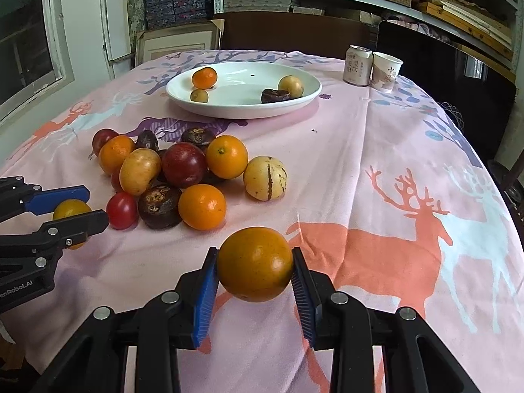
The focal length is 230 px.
<question>Suppose someone rolled the pale yellow fruit near (265,178) directly at the paper cup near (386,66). Would it head toward the right or left of the photo?</question>
<answer>right</answer>
<question>Suppose the camera faces due south. Is the paper cup on the east or west side of the pale yellow fruit near (265,178)?</question>
<answer>west</answer>
<question>In a depth image where larger numbers mean farther from the camera, which would have the larger value, the paper cup or the pale yellow fruit near (265,178)?</question>
<answer>the paper cup</answer>
<question>A list sorted from nearest to farthest from the camera puts the paper cup before the pale yellow fruit near (265,178). Is that order wrong or correct?</question>
<answer>wrong</answer>
<question>Which has less clearance from the photo's bottom edge, the paper cup or the pale yellow fruit near (265,178)?</question>
<answer>the pale yellow fruit</answer>
